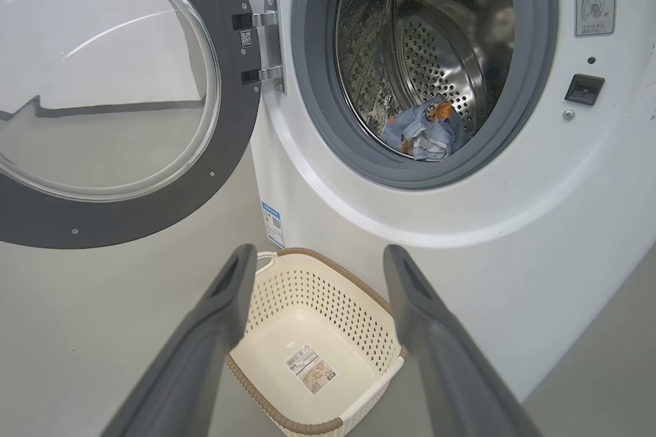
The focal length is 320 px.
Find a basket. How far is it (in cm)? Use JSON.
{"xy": [313, 361], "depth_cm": 53.5}
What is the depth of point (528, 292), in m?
0.33
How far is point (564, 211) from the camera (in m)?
0.27
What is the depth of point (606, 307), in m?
0.29
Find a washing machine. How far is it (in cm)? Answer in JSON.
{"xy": [96, 81], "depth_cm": 36.2}
